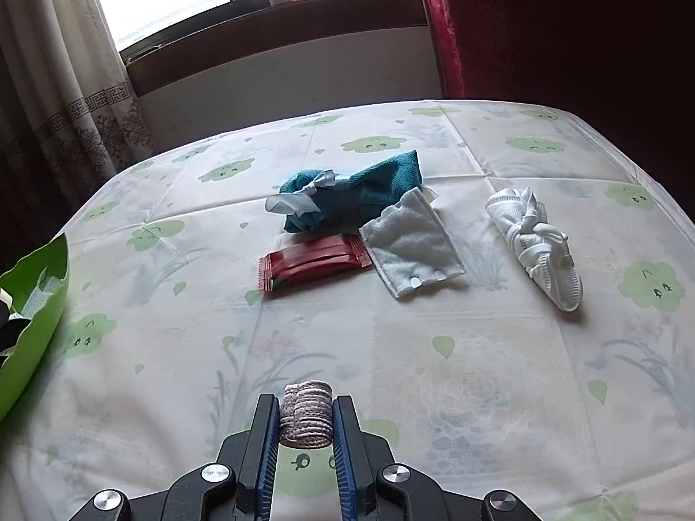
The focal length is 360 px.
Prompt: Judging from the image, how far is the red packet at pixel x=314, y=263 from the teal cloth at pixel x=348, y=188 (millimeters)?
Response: I get 60 mm.

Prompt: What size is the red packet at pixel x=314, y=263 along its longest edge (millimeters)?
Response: I'd guess 70 mm.

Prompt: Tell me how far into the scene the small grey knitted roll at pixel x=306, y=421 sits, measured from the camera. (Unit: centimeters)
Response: Estimated at 11.3 cm.

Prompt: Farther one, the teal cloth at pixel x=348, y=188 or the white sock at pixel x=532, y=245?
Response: The teal cloth, by depth.

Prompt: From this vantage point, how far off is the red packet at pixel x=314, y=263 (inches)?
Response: Approximately 8.4 in.

